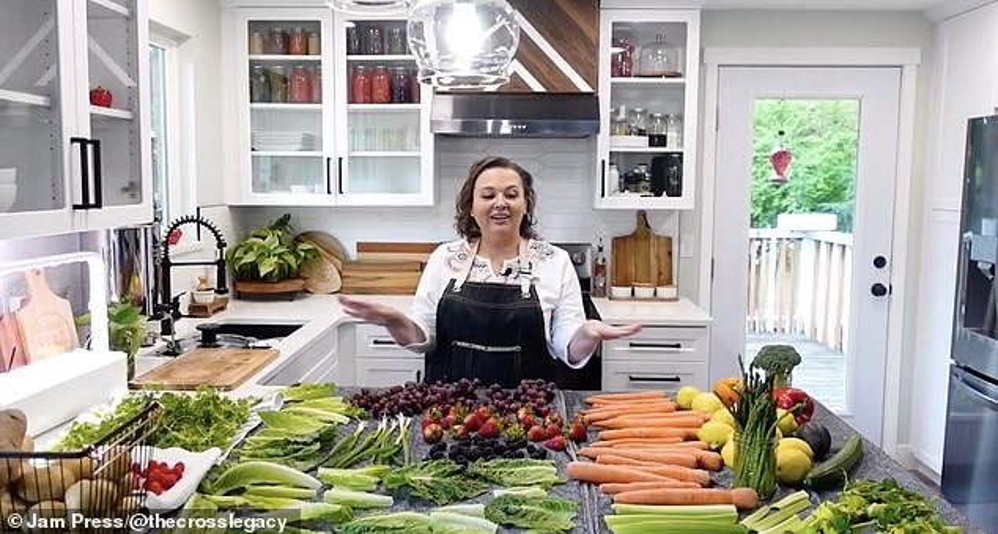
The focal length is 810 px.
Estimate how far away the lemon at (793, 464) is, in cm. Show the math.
Edge pixels: (793, 448), (793, 485)
Real size ≈ 7.4 cm
Size in pixels = 485 - 448 = 37 px
Distance = focal length · real size / size in pixels = 810 · 7.4 / 37 = 162.0 cm
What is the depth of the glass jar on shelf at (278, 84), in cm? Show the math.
Edge pixels: (279, 65), (278, 103)
Real size ≈ 19.3 cm
Size in pixels = √((279 - 278)² + (103 - 65)²) = 38 px
Distance = focal length · real size / size in pixels = 810 · 19.3 / 38 = 411.4 cm
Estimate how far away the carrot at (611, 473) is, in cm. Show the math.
Edge pixels: (565, 468), (669, 480)
Real size ≈ 21.5 cm
Size in pixels = √((669 - 565)² + (480 - 468)²) = 105 px
Distance = focal length · real size / size in pixels = 810 · 21.5 / 105 = 165.9 cm
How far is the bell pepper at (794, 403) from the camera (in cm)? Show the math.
Edge pixels: (775, 390), (811, 418)
Real size ≈ 11.1 cm
Size in pixels = √((811 - 775)² + (418 - 390)²) = 46 px
Distance = focal length · real size / size in pixels = 810 · 11.1 / 46 = 195.5 cm
